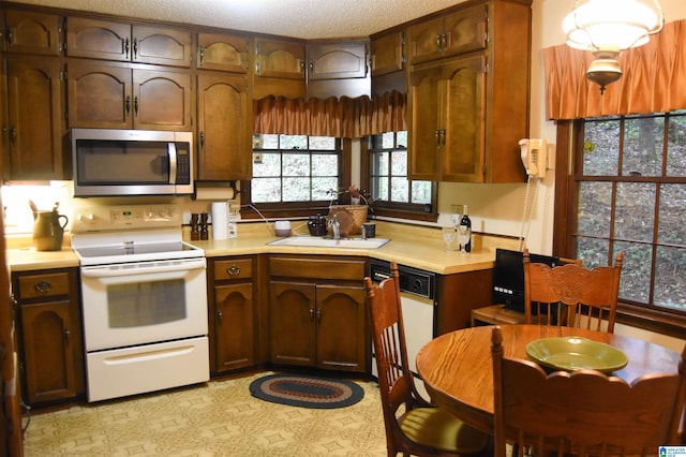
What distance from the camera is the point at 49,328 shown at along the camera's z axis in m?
3.23

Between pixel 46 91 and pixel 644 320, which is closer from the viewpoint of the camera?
pixel 644 320

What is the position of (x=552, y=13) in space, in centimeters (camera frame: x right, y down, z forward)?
(113, -116, 310)

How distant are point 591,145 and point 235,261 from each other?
7.20 feet

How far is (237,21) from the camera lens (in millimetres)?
3676

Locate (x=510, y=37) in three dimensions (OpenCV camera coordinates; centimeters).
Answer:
(92, -105, 314)

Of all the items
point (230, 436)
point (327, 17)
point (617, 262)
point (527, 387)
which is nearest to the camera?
point (527, 387)

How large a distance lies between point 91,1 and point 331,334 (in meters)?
2.44

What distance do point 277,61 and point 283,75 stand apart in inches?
4.1

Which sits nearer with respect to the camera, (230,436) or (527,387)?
(527,387)

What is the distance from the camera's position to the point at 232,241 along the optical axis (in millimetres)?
4004

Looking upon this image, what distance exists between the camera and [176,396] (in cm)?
348

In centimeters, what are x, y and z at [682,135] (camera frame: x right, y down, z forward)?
(154, -42, 260)

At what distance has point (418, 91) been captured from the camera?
11.8 feet

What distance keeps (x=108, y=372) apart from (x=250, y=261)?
106 centimetres

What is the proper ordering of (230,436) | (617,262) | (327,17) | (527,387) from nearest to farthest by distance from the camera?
(527,387)
(617,262)
(230,436)
(327,17)

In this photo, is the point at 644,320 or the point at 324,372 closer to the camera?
the point at 644,320

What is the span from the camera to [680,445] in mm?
1393

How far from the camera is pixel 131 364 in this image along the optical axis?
132 inches

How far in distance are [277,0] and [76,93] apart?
1.35m

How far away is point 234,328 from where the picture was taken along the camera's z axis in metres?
3.72

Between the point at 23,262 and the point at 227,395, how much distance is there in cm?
138

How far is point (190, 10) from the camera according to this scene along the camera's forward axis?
3.41m
